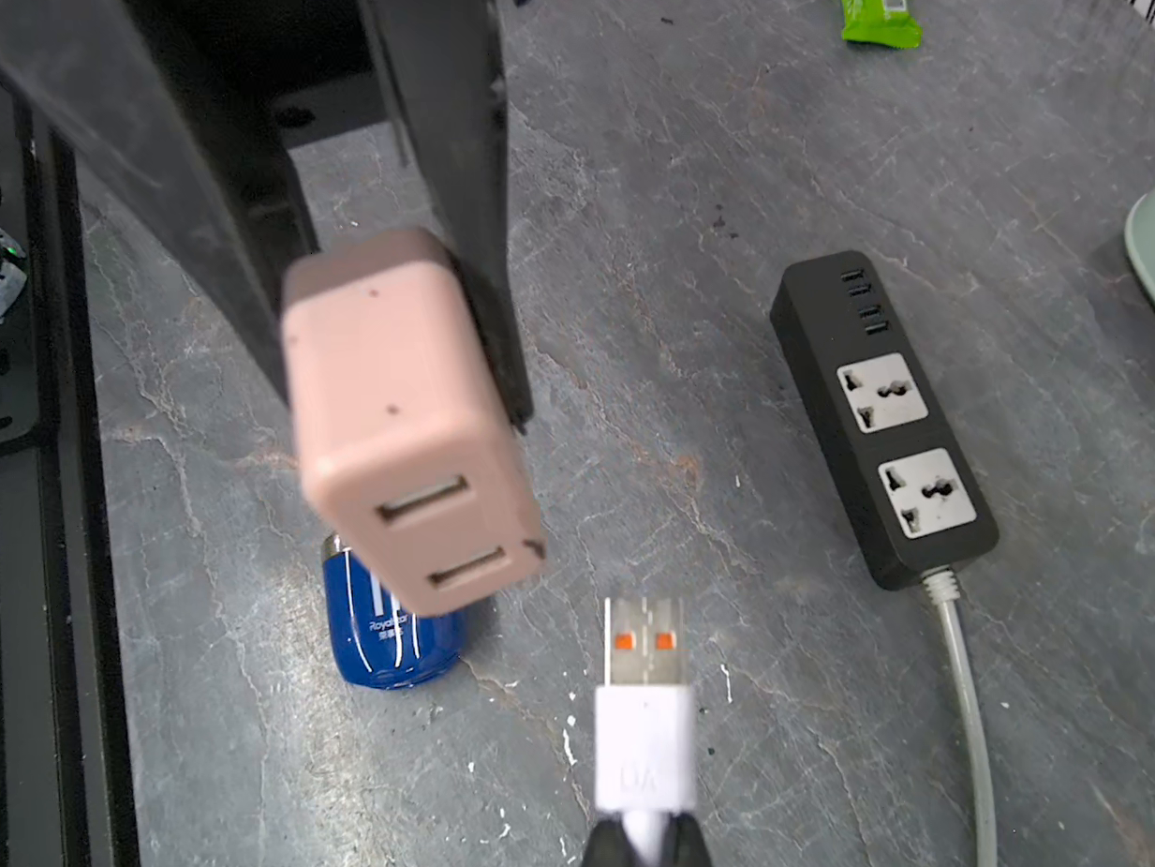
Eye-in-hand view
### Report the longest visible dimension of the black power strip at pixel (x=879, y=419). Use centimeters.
15.6

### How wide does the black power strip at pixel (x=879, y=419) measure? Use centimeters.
5.6

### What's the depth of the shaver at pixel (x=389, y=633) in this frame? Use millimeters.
254

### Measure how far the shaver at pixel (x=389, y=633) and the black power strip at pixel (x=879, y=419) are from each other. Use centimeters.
23.2

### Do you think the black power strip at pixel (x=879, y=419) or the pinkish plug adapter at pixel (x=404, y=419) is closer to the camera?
pinkish plug adapter

